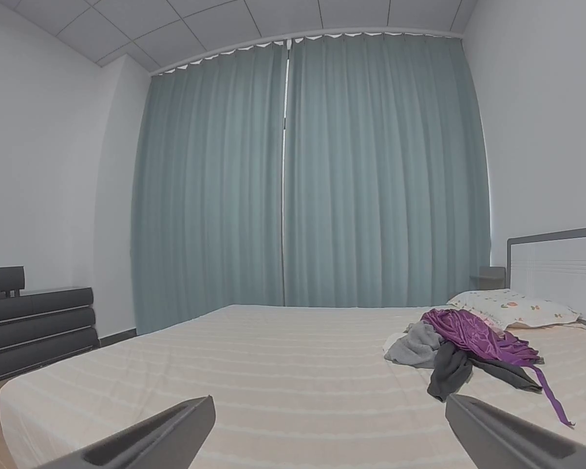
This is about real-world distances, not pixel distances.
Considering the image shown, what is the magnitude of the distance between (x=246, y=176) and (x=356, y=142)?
0.95m

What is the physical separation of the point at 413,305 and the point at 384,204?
82.5 centimetres

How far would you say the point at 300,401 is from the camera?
0.46 metres

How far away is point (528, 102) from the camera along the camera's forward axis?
1088mm

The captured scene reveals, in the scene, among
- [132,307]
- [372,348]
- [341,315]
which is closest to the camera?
[372,348]

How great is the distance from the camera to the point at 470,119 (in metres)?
1.77

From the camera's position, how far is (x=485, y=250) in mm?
1679

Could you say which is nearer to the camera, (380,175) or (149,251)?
(380,175)

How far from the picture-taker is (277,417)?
40.3 centimetres

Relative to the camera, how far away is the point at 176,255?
2297 millimetres

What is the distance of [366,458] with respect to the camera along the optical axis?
0.27 metres

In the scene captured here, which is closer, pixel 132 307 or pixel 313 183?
pixel 313 183

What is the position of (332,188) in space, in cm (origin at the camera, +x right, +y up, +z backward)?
(30.9, 37.2, -200.0)

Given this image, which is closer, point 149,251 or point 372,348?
point 372,348

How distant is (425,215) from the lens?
5.946 ft

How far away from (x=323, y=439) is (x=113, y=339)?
102.10 inches

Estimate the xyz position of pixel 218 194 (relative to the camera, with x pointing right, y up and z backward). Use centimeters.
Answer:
(-65.7, 36.3, -224.3)

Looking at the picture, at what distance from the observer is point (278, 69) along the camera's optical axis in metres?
2.24

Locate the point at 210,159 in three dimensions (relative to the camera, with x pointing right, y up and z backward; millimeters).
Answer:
(-761, 699, -2303)

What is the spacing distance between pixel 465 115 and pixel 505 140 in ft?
1.66

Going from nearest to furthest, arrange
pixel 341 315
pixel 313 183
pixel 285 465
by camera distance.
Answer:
pixel 285 465
pixel 341 315
pixel 313 183

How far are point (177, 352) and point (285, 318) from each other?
0.65 metres

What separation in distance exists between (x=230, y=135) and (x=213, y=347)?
1962 millimetres
